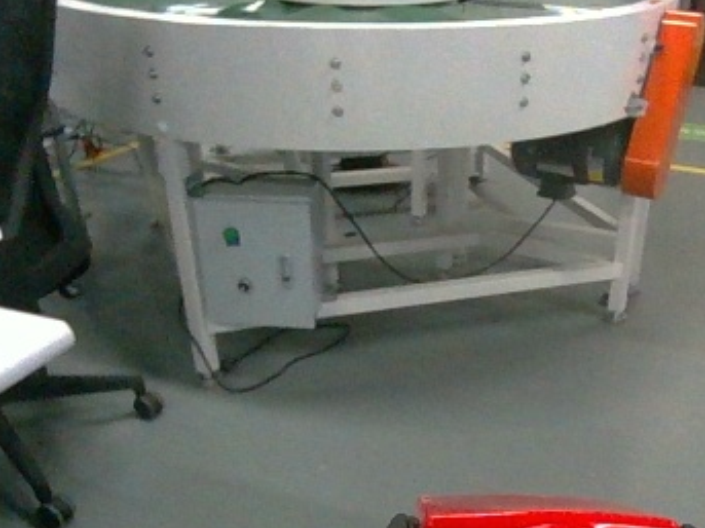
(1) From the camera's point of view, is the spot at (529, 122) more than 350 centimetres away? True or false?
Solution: False
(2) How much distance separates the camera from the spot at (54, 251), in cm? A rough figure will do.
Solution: 162 centimetres
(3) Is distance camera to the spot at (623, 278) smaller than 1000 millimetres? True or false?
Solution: False
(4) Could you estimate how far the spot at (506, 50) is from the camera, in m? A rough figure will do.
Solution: 1.67 metres
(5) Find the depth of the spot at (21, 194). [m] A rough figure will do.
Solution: 1.52 metres
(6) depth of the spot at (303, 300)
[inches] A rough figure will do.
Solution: 76 inches
